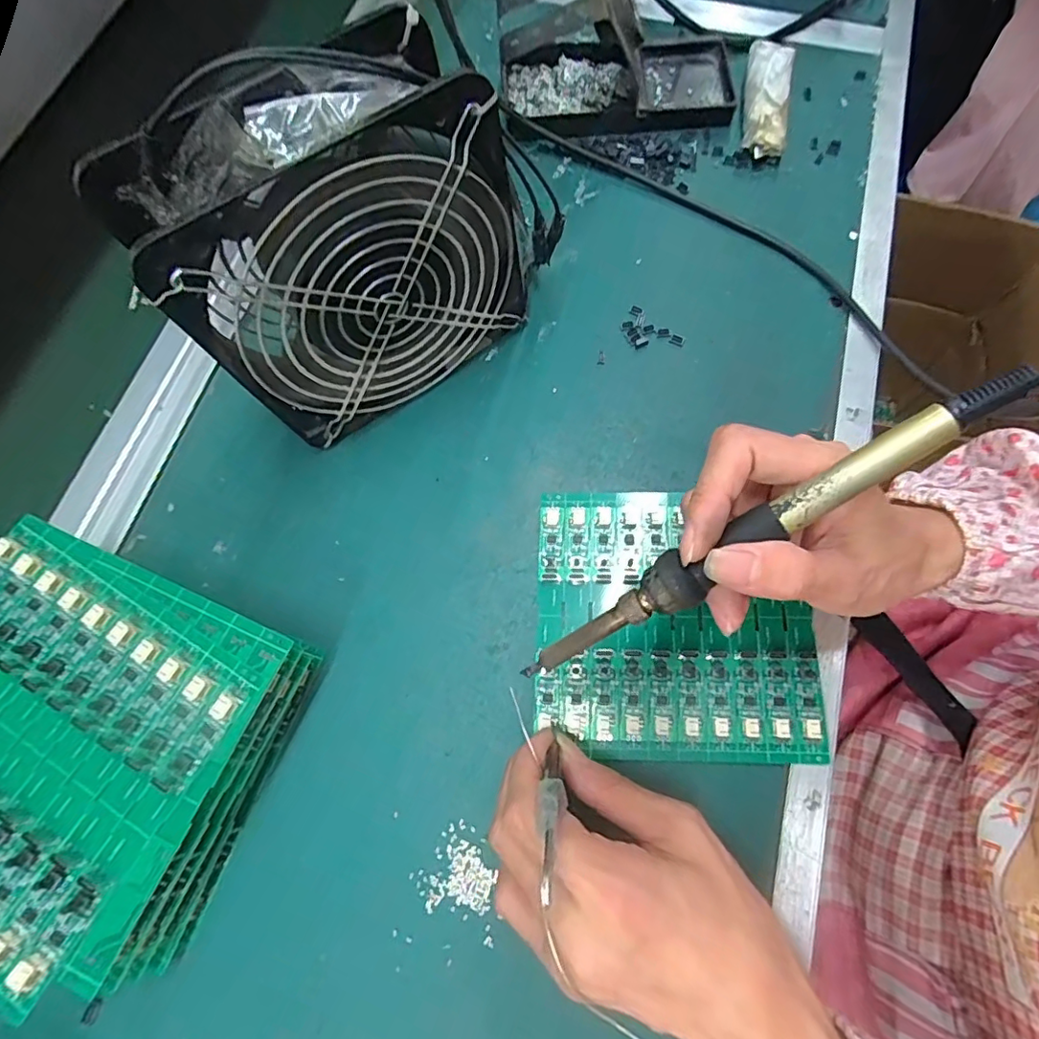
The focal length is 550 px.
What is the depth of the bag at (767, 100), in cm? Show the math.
Opposite edges: (771, 41), (759, 161)
Physical size ≈ 8.3 cm
Size in pixels = √((771 - 759)² + (161 - 41)²) = 121 px
Depth = focal length · physical size / size in pixels = 550 · 8.3 / 121 = 37.7 cm
